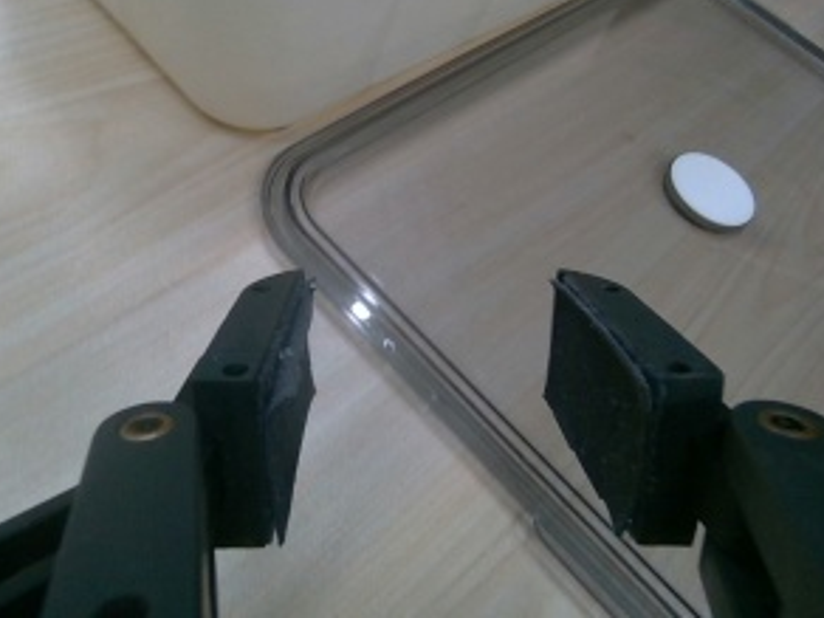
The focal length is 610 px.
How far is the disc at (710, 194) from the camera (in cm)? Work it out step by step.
Actual size: about 3.7 cm
Edge pixels: (674, 158), (744, 227)
Size in the image = sqrt((744 - 674)^2 + (227 - 158)^2) = 98 px
Depth = focal length * actual size / size in the image = 610 * 3.7 / 98 = 23.0 cm
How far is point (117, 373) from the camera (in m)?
0.154
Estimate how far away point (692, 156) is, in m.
0.244
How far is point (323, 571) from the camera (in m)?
0.142
